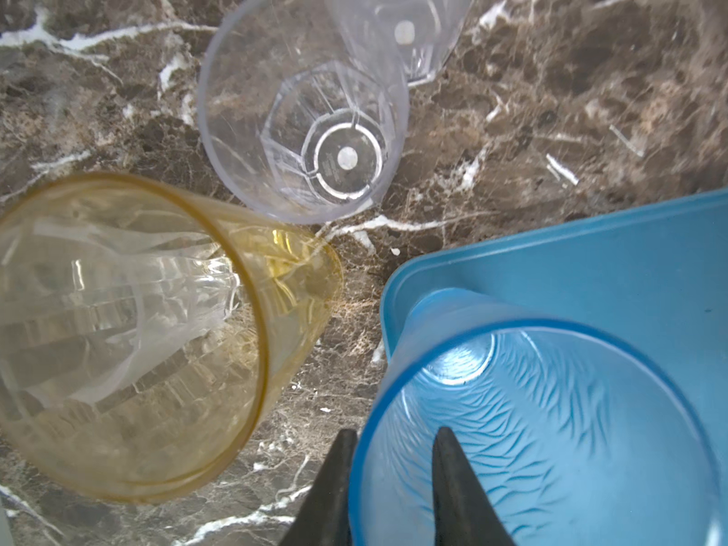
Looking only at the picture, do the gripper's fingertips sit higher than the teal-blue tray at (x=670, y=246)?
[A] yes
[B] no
[B] no
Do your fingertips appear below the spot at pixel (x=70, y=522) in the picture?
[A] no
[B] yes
[A] no
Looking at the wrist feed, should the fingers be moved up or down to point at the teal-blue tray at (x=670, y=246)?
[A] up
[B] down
[A] up
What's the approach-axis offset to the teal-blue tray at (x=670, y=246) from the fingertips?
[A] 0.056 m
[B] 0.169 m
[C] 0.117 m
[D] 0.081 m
[C] 0.117 m
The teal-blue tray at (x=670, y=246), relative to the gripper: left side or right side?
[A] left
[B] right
[B] right
